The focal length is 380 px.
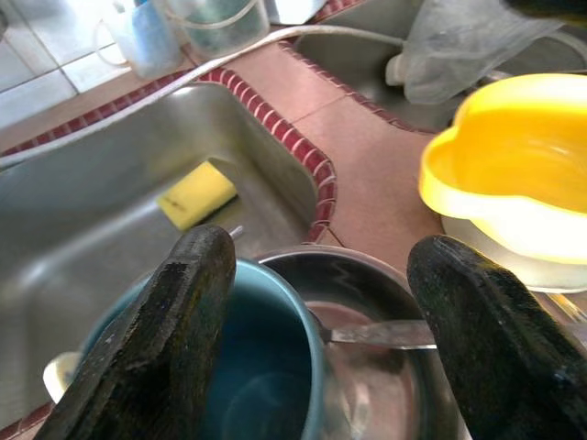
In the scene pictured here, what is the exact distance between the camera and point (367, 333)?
0.185m

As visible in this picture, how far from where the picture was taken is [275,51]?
431 millimetres

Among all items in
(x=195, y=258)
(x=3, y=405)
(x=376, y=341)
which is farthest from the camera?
(x=3, y=405)

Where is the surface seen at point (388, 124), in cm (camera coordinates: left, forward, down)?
(-7.7, 30.3, -7.8)

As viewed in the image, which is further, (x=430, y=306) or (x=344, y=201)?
(x=344, y=201)

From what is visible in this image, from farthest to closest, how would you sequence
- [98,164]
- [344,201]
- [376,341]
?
[98,164] → [344,201] → [376,341]

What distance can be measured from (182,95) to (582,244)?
1.380 feet

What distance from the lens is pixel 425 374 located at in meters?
0.170

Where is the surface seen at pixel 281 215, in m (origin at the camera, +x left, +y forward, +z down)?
(0.017, 0.443, -0.003)

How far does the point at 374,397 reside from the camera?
17.8 centimetres

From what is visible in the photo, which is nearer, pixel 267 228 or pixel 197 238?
pixel 197 238

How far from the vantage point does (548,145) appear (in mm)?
205

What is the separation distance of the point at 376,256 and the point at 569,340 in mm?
166

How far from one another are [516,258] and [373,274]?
7.2 cm

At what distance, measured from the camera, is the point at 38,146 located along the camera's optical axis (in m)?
0.418

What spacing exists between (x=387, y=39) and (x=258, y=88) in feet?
0.836

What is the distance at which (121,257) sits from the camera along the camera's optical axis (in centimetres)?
49.2

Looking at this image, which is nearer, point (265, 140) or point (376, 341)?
point (376, 341)

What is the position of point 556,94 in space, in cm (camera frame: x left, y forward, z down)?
(-14.4, 20.1, -6.8)

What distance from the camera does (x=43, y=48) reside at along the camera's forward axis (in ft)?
1.423

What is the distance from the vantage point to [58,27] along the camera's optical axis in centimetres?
42.8

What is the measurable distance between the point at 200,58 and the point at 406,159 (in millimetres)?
296
